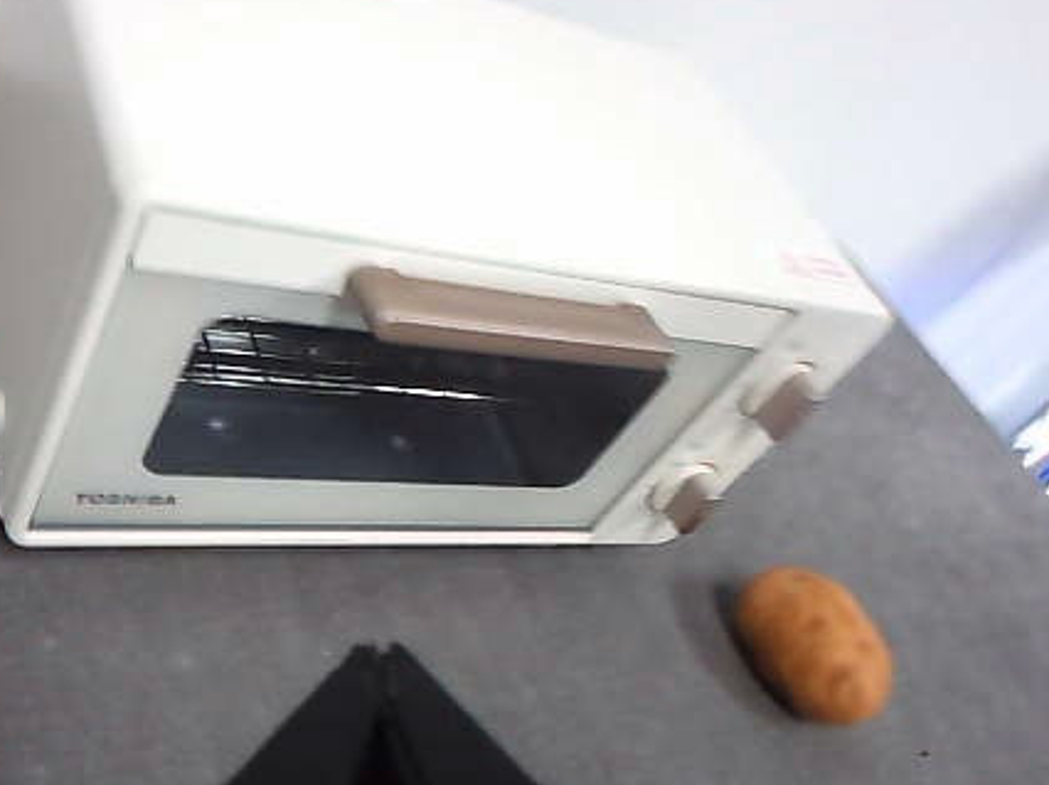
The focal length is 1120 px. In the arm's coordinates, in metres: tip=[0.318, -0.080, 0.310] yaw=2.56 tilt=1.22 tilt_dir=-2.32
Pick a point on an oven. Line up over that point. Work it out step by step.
Oven: pixel (385, 284)
Where the gripper would land: below the picture
Gap right in the picture ≈ 0.043 m
Gap up in the picture ≈ 0.239 m
Picture right, in the arm's axes = (cos(yaw), sin(yaw)) = (cos(2.56), sin(2.56)) = (-0.836, 0.549)
Picture up, in the arm's axes = (-sin(yaw), cos(yaw)) = (-0.549, -0.836)
Move = gap right × picture right + gap up × picture up = 0.043 × (-0.836, 0.549) + 0.239 × (-0.549, -0.836) = (-0.167, -0.176) m
New position = tip + move = (0.318, -0.080) + (-0.167, -0.176) = (0.151, -0.256) m
Distance to move = √((-0.167)² + (-0.176)²) = 0.243 m
Lined up before moving (within 0.02 m)? 0.243 ≥ 0.02, so no
